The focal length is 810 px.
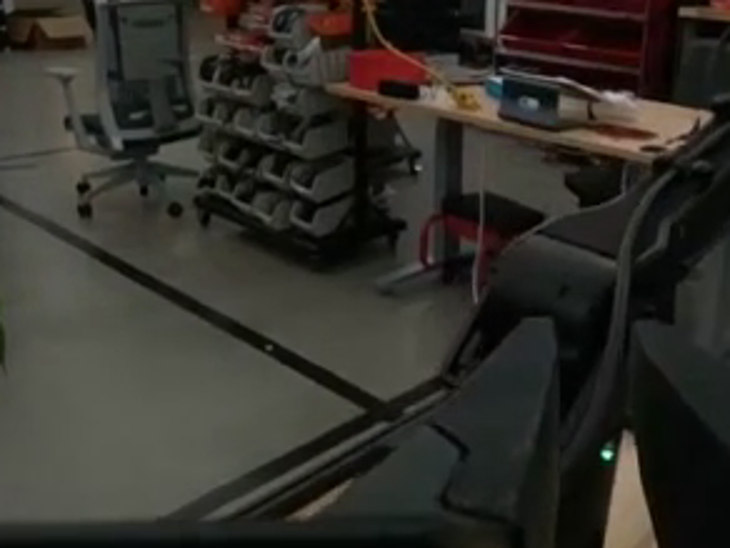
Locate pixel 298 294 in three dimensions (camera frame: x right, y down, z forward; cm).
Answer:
(-23.5, 7.1, 321.5)

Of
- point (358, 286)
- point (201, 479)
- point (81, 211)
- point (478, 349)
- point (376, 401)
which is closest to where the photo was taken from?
point (478, 349)

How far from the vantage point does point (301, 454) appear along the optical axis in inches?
89.79

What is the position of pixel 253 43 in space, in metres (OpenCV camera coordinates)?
(-0.438, -0.939, 3.386)

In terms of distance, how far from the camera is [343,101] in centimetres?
329.6

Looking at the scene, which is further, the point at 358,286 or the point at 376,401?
the point at 358,286

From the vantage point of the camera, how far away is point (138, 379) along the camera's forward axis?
2.688 metres

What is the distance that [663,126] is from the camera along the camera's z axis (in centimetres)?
248.5

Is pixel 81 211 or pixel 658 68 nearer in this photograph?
pixel 81 211

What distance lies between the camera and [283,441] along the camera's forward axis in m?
2.349

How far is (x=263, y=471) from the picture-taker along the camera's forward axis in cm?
222.1

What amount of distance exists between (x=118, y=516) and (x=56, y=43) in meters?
4.250

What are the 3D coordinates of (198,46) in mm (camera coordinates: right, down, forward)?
(-700, -991, 3649)

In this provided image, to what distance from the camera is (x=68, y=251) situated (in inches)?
143.92

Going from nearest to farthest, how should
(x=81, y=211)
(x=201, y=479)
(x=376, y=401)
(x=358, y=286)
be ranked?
1. (x=201, y=479)
2. (x=376, y=401)
3. (x=358, y=286)
4. (x=81, y=211)

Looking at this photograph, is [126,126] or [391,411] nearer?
[391,411]

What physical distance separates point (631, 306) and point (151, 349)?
104.41 inches

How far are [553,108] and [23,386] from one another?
5.908 feet

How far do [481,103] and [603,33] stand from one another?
269.0 cm

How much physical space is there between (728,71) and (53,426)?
97.56 inches

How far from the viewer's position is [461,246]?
10.789ft

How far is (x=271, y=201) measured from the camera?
3.554 m

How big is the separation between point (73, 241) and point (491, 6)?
3120 millimetres
